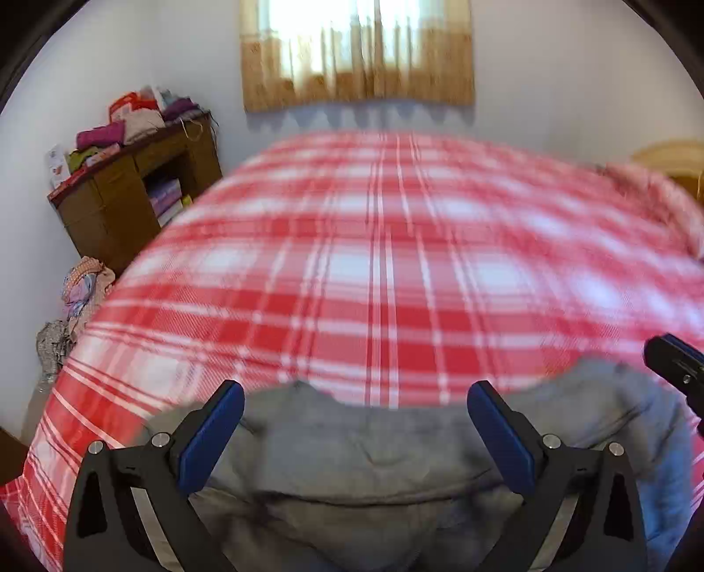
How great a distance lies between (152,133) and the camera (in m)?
0.964

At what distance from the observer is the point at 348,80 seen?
122.2cm

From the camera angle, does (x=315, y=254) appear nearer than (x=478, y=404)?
No

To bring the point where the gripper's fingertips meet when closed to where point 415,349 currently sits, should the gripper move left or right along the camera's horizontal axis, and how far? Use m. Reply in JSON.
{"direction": "right", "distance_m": 0.050}

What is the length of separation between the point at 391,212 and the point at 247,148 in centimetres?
180.1

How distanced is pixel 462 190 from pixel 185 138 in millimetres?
1712

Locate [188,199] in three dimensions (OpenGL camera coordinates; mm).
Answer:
(-1121, 710, -1499)

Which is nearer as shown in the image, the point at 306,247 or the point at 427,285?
the point at 427,285

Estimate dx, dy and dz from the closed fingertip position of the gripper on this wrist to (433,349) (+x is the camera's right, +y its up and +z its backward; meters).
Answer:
(0.065, -0.003, -0.083)

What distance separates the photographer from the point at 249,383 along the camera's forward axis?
19.5cm

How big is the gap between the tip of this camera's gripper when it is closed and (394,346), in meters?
0.093

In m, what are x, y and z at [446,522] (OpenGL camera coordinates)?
(0.054, -0.127, -0.113)

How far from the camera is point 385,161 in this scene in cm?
56.6

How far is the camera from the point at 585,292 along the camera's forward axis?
0.246 m

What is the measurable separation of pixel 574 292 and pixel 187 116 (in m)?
2.037

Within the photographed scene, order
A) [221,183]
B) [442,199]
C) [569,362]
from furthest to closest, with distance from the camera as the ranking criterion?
[221,183] > [442,199] > [569,362]

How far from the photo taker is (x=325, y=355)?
214 millimetres

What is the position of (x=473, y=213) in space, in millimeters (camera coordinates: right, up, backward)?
(183, 139, -374)

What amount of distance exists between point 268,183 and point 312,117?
1368 millimetres

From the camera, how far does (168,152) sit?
1144 millimetres

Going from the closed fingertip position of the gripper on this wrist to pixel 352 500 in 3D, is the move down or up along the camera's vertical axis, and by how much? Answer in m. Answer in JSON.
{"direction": "down", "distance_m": 0.077}

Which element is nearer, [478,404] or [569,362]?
[478,404]

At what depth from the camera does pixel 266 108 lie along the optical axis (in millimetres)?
1369

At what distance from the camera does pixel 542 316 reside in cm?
22.8

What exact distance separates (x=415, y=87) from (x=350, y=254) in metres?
1.578

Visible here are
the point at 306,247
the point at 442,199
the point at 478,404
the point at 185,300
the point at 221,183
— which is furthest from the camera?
the point at 221,183

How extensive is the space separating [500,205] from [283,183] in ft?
1.359
